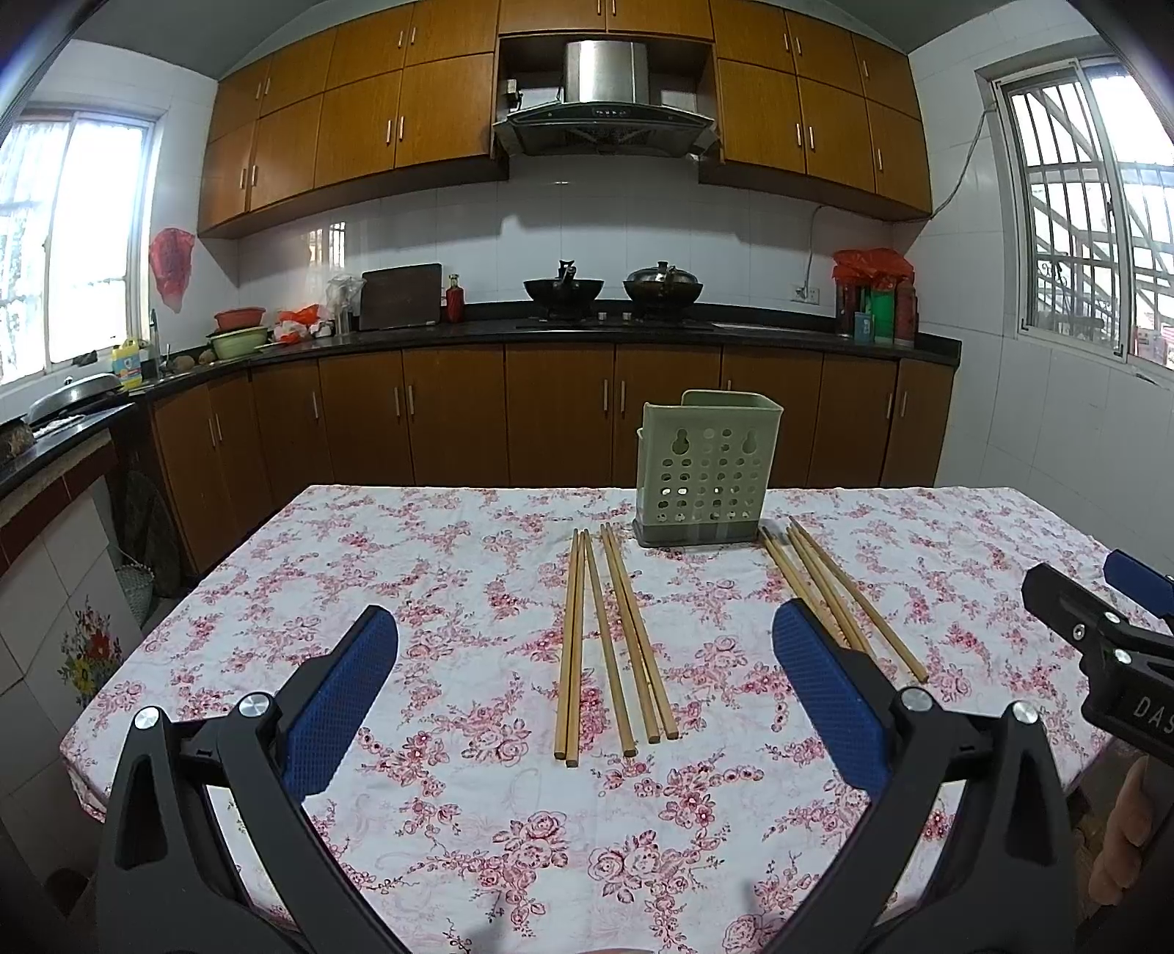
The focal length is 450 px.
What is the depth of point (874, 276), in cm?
166.4
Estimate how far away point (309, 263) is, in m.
1.867
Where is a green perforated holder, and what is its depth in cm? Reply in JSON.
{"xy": [704, 470], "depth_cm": 41.6}
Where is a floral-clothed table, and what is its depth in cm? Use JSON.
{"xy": [453, 807], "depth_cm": 18.3}
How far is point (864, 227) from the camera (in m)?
1.790
